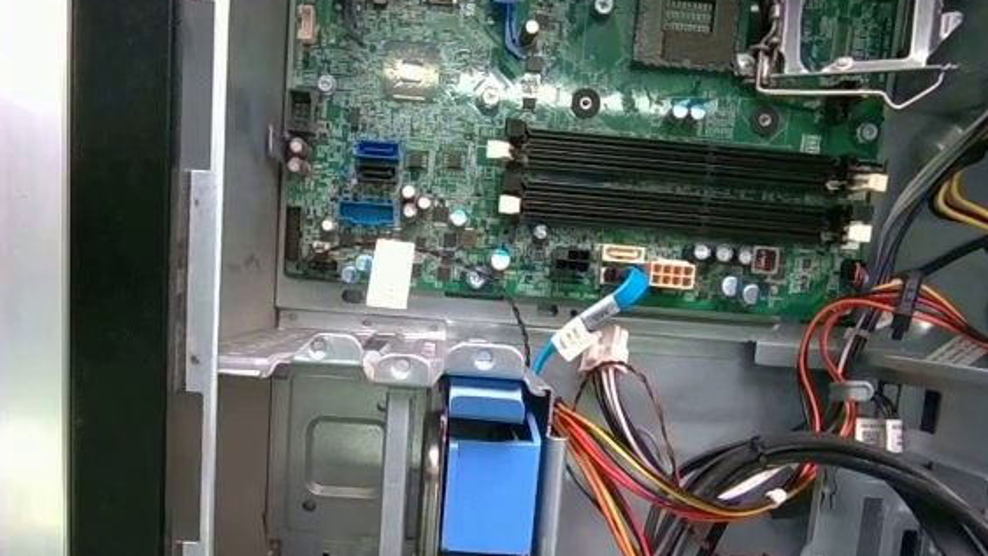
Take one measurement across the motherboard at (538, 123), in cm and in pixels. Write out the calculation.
Real size: about 24.2 cm
Opposite edges: (285, 115), (879, 136)
Size in the image = sqrt((879 - 285)^2 + (136 - 115)^2) = 594 px
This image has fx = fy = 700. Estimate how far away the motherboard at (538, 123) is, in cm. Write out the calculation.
Depth = focal length * real size / size in the image = 700 * 24.2 / 594 = 28.5 cm
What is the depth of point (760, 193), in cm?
28.4
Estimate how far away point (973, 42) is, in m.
0.250
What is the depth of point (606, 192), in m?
0.280
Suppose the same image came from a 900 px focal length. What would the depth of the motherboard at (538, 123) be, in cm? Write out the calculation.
Depth = focal length * real size / size in the image = 900 * 24.2 / 594 = 36.7 cm
